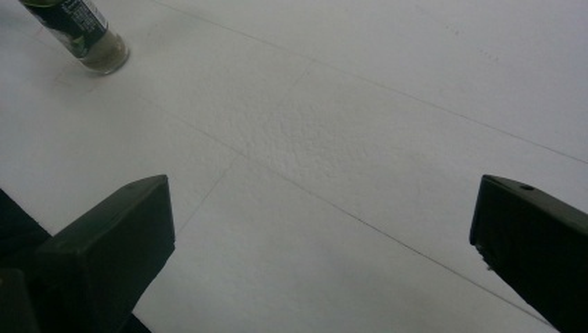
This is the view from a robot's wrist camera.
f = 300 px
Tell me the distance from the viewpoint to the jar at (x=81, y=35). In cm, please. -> 21.9
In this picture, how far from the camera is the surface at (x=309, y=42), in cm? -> 23.8
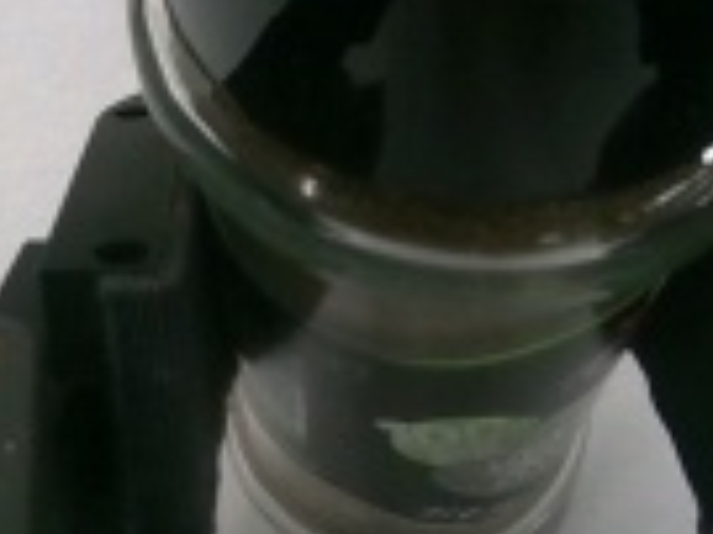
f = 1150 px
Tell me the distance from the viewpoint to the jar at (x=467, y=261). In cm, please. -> 5.9
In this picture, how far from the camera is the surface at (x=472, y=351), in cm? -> 7.0
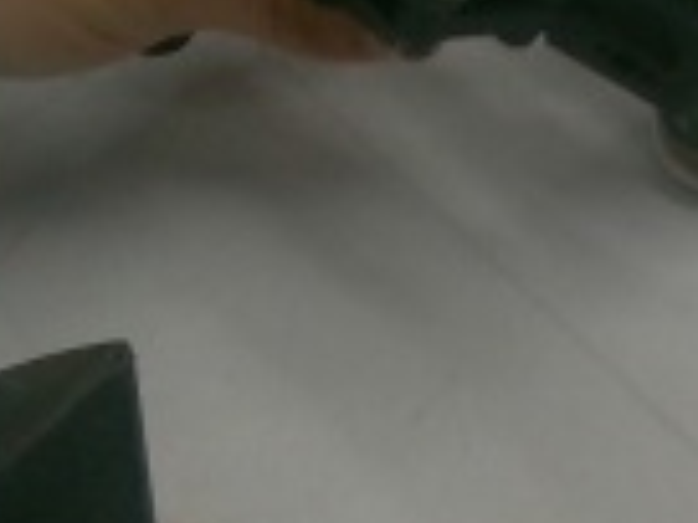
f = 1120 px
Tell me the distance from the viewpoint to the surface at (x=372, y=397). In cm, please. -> 24.2
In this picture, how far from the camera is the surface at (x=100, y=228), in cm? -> 29.5
